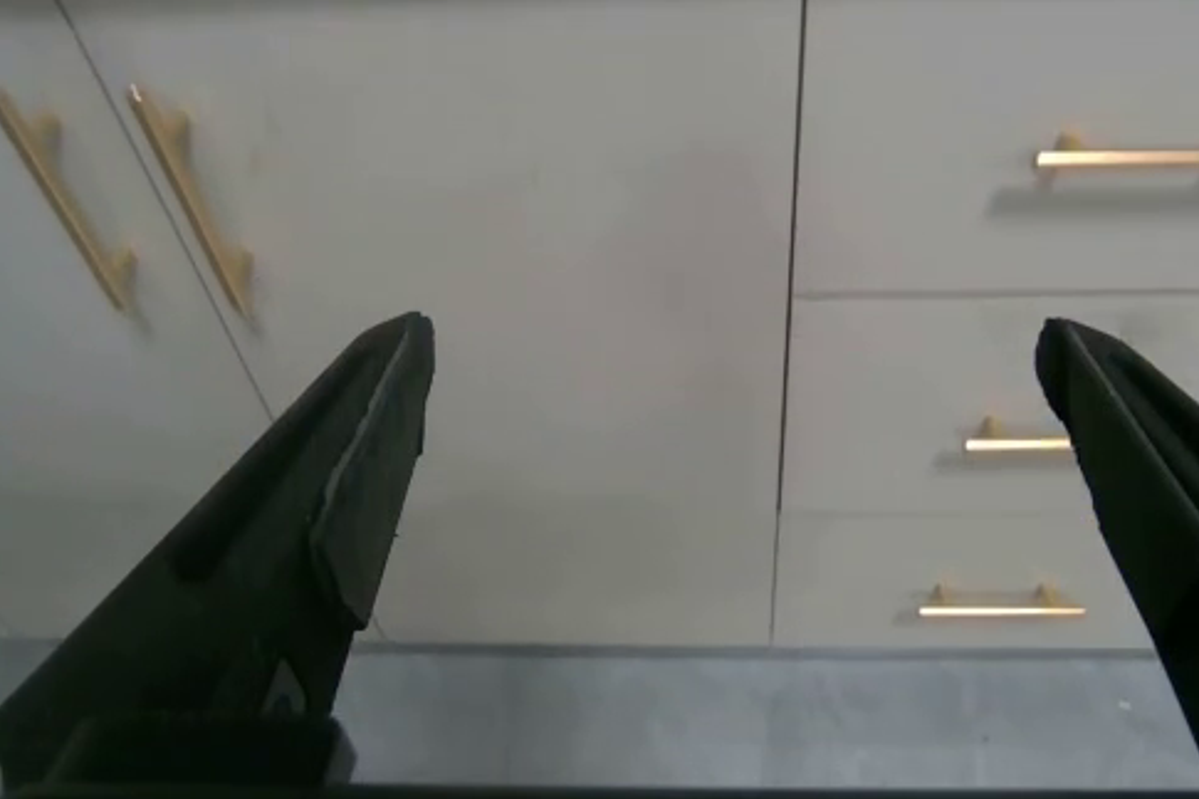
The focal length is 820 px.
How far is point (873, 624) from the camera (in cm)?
76.7
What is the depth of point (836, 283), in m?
0.514
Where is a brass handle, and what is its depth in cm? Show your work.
Location: (166, 127)
Endpoints: (154, 103), (251, 297)
Size in pixels = sqrt((251 - 154)^2 + (297 - 103)^2) = 217 px
True size: about 13.2 cm
Distance = focal length * true size / size in pixels = 820 * 13.2 / 217 = 49.9 cm
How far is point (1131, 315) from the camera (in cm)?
53.2
